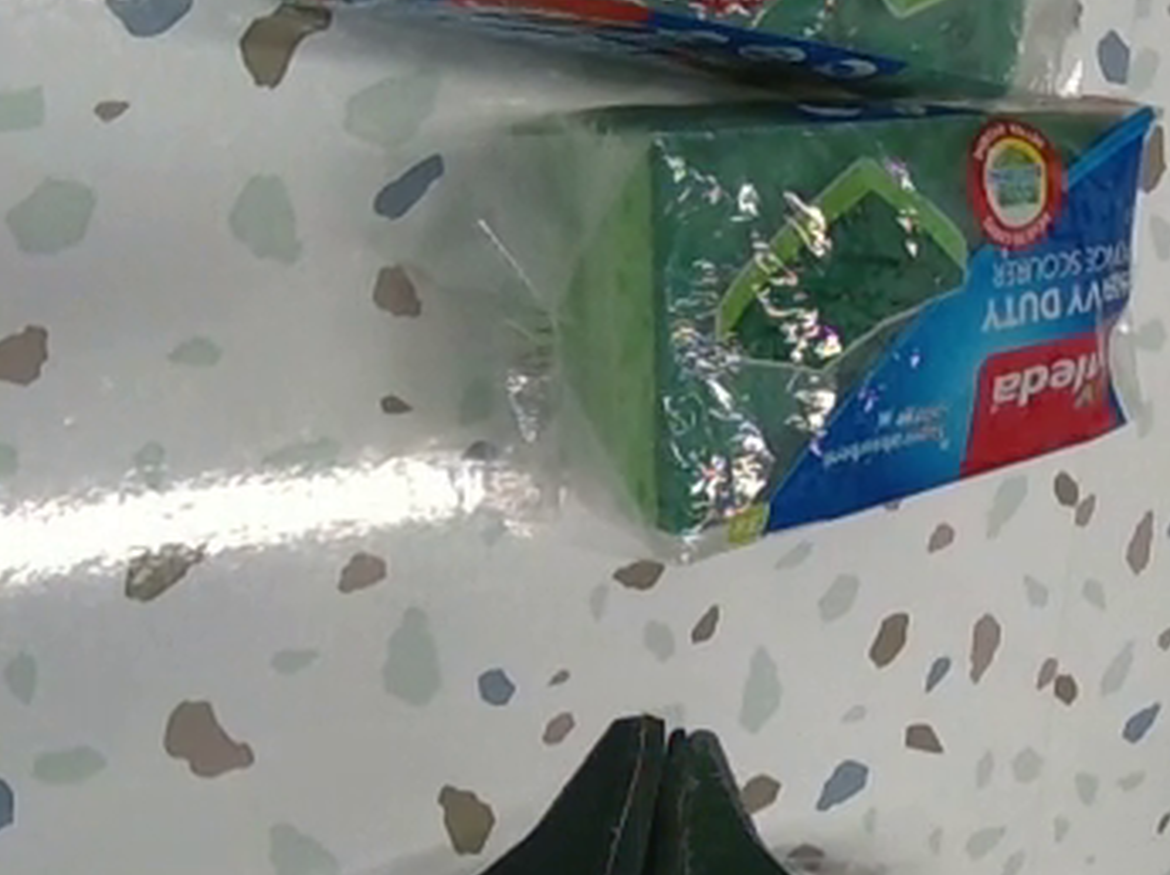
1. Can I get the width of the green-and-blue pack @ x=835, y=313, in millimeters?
70 mm
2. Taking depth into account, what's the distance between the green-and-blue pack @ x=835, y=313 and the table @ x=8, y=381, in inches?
5.4 in
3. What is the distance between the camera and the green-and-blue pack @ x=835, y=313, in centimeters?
23.0 cm
